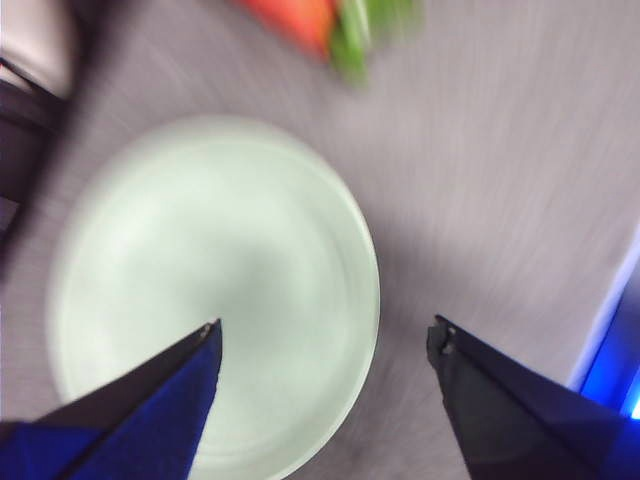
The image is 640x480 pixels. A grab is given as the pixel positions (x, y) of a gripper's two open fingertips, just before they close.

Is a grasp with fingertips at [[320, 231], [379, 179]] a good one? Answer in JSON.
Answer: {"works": true}

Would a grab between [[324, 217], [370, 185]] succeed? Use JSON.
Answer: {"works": true}

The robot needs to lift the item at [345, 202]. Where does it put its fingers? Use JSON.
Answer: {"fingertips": [[329, 219], [371, 192]]}

